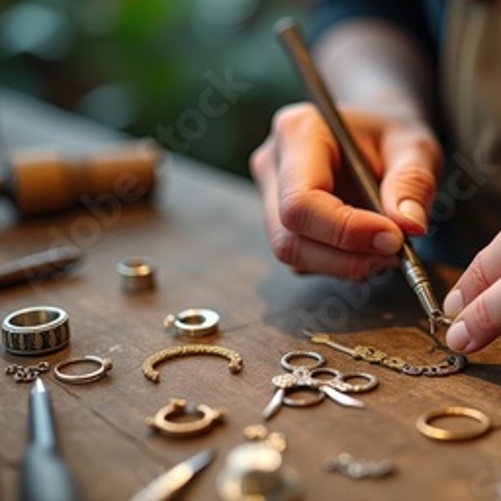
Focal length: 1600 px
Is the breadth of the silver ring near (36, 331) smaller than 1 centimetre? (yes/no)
No.
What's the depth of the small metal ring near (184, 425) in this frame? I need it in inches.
Around 20.7 inches.
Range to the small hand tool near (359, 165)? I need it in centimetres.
About 65.7 centimetres from the camera.
